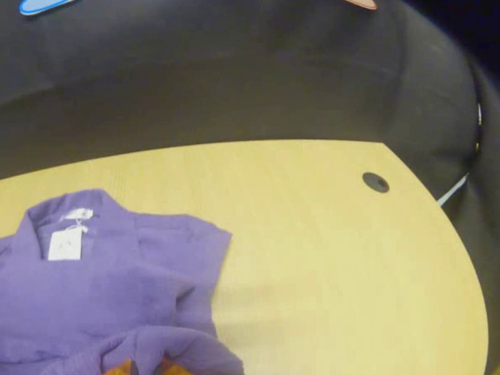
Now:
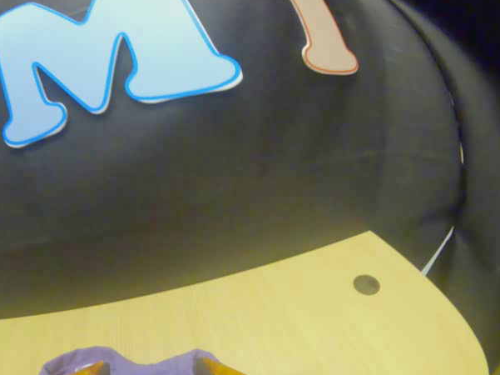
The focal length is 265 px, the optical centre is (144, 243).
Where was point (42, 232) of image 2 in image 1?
[46, 86]
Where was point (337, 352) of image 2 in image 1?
[340, 231]
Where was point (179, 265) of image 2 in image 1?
[181, 126]
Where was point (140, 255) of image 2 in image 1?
[142, 111]
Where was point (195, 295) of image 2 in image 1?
[195, 158]
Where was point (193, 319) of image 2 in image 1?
[190, 177]
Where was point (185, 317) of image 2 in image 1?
[182, 174]
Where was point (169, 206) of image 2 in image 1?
[176, 63]
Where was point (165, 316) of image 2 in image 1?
[161, 173]
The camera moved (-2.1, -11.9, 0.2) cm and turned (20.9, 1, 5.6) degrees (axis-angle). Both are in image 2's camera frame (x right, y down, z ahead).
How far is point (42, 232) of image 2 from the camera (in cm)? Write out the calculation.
Same point in image 1: (46, 86)
Lens distortion: too large to triangulate
Depth ≈ 43.7 cm
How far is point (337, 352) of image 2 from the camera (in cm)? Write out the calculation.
Same point in image 1: (340, 231)
Lens distortion: too large to triangulate
Depth ≈ 28.1 cm
